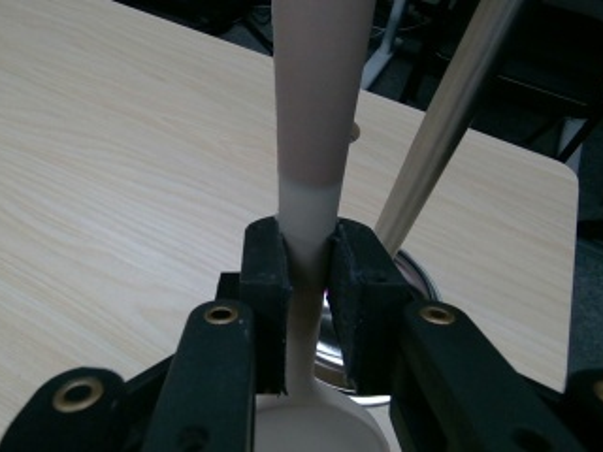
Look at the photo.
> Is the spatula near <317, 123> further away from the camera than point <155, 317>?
No
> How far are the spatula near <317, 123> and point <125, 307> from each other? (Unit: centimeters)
~27.5 centimeters
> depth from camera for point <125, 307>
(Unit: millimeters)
~300 millimeters
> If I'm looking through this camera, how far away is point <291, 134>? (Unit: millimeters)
~78 millimeters
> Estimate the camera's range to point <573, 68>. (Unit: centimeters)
~99.2 centimeters
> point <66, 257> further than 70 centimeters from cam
No
